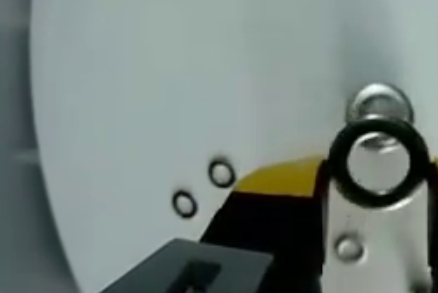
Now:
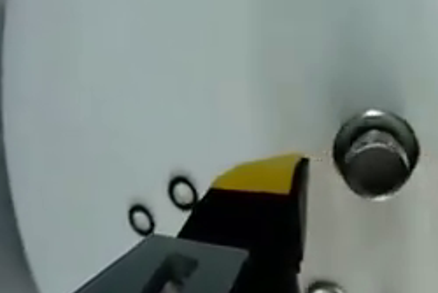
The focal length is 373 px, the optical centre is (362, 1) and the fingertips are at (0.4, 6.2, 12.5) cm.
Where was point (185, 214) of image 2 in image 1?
[220, 199]
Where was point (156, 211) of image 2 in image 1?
[198, 194]
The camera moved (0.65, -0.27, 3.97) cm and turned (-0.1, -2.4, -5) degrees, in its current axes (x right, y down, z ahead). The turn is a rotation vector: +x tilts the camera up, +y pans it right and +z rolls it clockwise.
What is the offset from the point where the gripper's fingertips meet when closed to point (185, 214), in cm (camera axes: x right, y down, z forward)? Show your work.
In image 1: (220, 199)
Lens distortion: too large to triangulate
Depth by eye ≈ 14.8 cm
Right of the camera ≈ -8.8 cm
Down from the camera ≈ 10.6 cm
Offset = (right, down, depth) − fingertips = (-8.8, 10.6, 14.8) − (0.4, 6.2, 12.5) = (-9.2, 4.4, 2.3) cm
Between the fingers? no
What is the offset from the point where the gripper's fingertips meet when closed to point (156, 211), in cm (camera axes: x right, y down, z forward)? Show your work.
In image 1: (198, 194)
Lens distortion: too large to triangulate
Depth by eye ≈ 14.9 cm
Right of the camera ≈ -10.7 cm
Down from the camera ≈ 10.9 cm
Offset = (right, down, depth) − fingertips = (-10.7, 10.9, 14.9) − (0.4, 6.2, 12.5) = (-11.1, 4.7, 2.4) cm
Between the fingers? no
